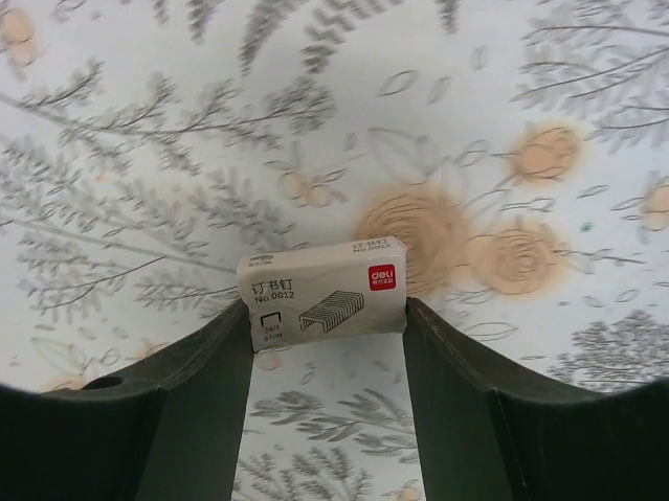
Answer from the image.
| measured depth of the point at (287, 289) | 5.2 in |
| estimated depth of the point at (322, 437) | 7.4 in |
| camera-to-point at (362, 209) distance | 5.9 in |
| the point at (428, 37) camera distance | 5.1 in |
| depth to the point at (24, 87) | 5.6 in |
